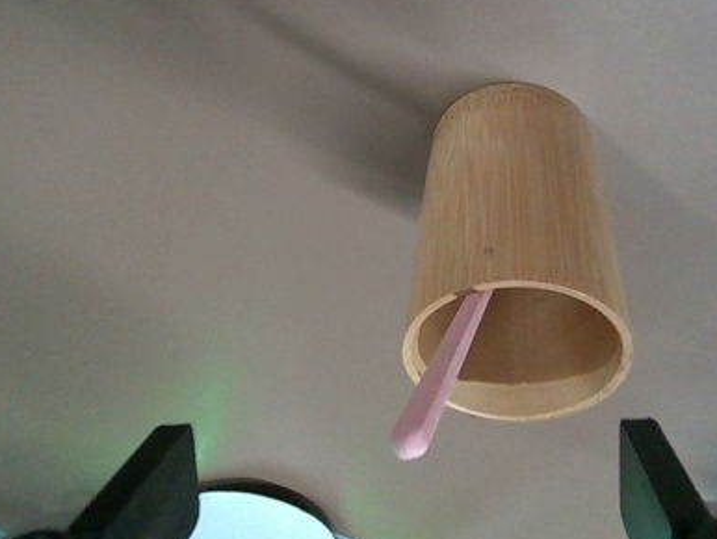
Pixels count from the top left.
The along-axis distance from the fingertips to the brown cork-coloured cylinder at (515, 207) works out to 4 inches.
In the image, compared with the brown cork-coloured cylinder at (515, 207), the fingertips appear lower.
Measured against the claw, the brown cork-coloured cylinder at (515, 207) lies right.
